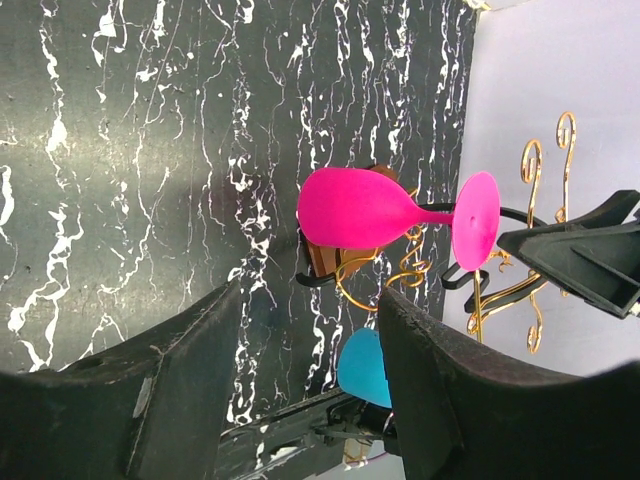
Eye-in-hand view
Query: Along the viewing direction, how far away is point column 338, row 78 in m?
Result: 0.549 m
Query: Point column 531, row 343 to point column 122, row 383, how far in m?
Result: 0.491 m
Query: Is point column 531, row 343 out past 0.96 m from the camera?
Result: no
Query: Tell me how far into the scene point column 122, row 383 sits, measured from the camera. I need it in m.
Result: 0.059 m
